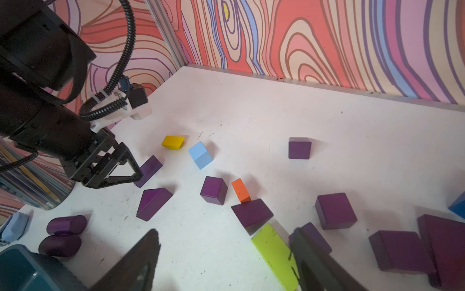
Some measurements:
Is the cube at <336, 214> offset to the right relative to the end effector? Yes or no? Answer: Yes
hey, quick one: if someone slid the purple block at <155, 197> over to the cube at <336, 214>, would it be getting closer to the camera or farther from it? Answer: Closer
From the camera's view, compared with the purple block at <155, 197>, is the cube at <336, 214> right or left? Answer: Right
